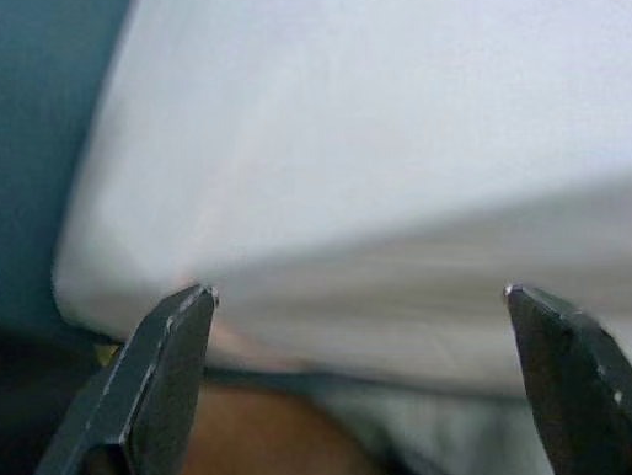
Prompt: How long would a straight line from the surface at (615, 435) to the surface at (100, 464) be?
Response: 0.072 metres

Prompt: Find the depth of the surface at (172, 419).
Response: 0.085 metres

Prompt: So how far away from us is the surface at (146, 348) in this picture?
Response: 0.083 metres

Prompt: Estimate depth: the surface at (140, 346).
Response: 0.084 metres

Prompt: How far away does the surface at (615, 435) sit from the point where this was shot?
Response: 0.072 metres

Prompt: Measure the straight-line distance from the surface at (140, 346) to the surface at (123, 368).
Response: 0.005 metres

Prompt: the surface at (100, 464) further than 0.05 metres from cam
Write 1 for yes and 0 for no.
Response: 1

